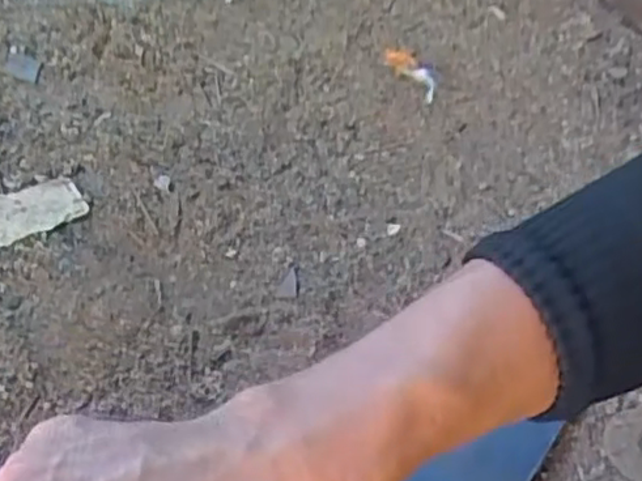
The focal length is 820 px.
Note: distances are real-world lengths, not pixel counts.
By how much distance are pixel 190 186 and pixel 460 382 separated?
50.9cm

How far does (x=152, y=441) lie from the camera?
25.1 centimetres

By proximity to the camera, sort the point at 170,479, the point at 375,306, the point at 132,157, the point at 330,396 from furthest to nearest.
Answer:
1. the point at 132,157
2. the point at 375,306
3. the point at 330,396
4. the point at 170,479

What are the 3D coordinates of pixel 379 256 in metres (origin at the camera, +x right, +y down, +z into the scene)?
(0.050, 0.014, 0.693)

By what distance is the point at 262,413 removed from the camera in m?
0.262

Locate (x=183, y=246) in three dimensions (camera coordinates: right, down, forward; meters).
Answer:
(-0.118, 0.005, 0.700)

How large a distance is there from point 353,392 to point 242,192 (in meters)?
0.492

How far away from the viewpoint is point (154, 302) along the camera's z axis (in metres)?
0.648

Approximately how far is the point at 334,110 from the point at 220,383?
35.5 centimetres

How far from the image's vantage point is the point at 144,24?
0.947 m

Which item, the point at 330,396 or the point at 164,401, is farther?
the point at 164,401

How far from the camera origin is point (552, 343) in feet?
0.977

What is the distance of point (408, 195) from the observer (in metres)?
0.754

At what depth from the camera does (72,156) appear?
75.8 centimetres

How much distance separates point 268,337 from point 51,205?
0.232 metres

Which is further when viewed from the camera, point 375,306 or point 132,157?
point 132,157

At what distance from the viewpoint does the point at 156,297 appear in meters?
0.653

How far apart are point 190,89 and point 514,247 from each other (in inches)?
23.98

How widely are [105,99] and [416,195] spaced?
0.334m

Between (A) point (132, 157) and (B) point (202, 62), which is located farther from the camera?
(B) point (202, 62)

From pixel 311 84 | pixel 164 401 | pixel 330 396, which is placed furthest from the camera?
pixel 311 84

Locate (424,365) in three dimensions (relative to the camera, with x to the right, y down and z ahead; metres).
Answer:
(0.035, 0.042, 0.278)

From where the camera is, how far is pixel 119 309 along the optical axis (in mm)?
634
